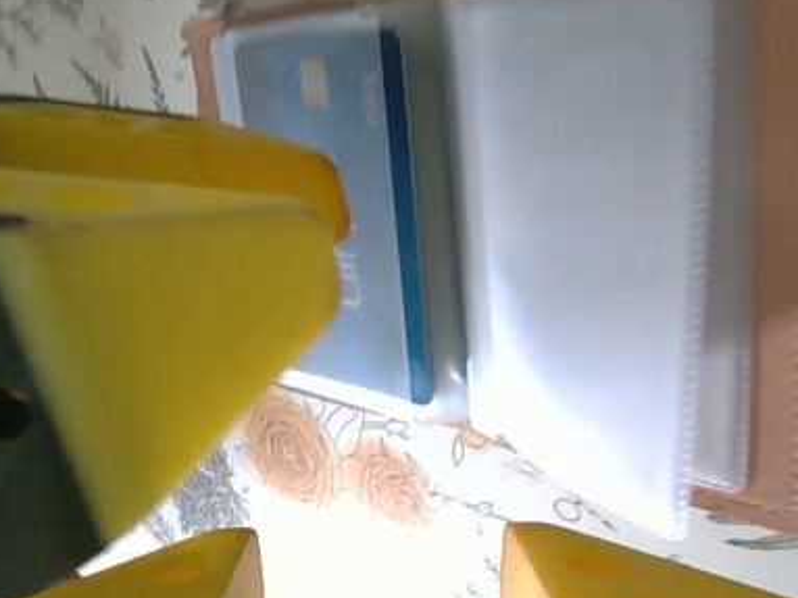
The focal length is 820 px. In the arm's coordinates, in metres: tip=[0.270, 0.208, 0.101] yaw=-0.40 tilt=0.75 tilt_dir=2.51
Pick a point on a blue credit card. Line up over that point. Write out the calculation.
Blue credit card: pixel (328, 92)
Going straight down, the gripper lands at: (643, 371)
Offset right in the picture ≈ -0.079 m
Offset up in the picture ≈ 0.045 m
Picture right, in the arm's axes = (cos(yaw), sin(yaw)) = (cos(-0.40), sin(-0.40)) = (0.921, -0.389)
Picture up, in the arm's axes = (-sin(yaw), cos(yaw)) = (0.389, 0.921)
Move = offset right × picture right + offset up × picture up = -0.079 × (0.921, -0.389) + 0.045 × (0.389, 0.921) = (-0.055, 0.072) m
Target = tip + move = (0.270, 0.208) + (-0.055, 0.072) = (0.215, 0.280) m
Distance to move = √((-0.055)² + 0.072²) = 0.091 m
Lined up before the move (within 0.02 m)? 0.091 ≥ 0.02, so no
